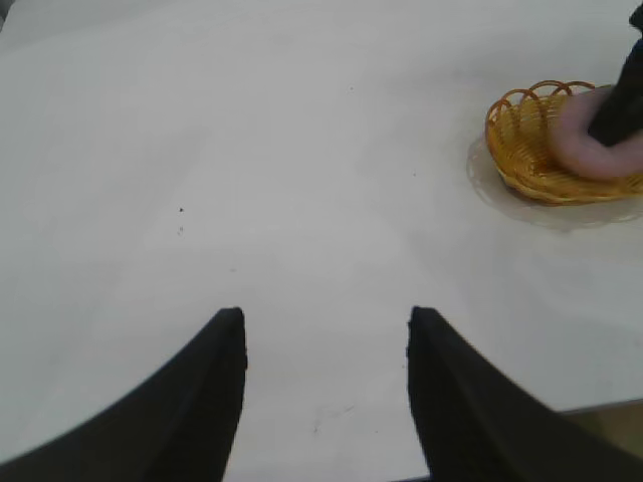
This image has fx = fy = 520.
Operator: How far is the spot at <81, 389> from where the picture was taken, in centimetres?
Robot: 33.2 centimetres
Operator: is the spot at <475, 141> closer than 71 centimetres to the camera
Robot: Yep
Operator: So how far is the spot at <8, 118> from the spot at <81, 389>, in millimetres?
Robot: 280 millimetres
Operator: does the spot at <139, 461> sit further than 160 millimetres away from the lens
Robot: Nope
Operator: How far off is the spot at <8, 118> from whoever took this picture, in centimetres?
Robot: 47.4 centimetres
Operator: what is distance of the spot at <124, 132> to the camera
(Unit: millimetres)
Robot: 464 millimetres
